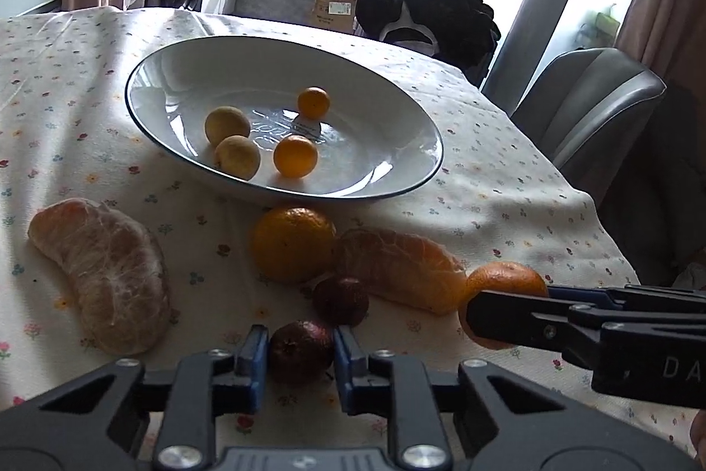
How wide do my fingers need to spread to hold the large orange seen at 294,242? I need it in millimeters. Around 37 mm across.
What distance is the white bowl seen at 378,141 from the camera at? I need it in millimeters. Around 298 mm.
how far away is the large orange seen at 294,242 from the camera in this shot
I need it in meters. That's 0.178 m.
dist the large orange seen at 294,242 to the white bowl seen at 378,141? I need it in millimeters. I'd say 152 mm.
